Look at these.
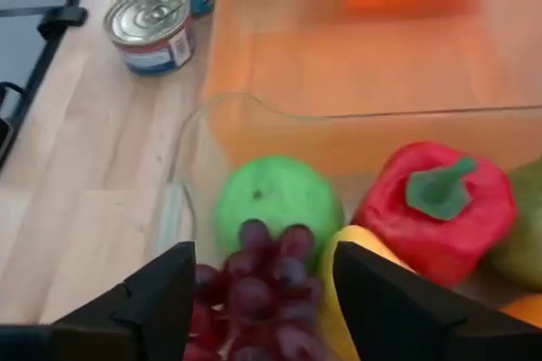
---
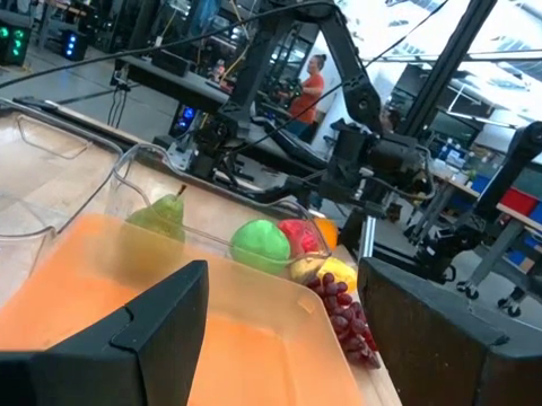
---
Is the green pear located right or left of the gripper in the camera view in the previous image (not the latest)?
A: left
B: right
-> B
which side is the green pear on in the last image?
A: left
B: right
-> A
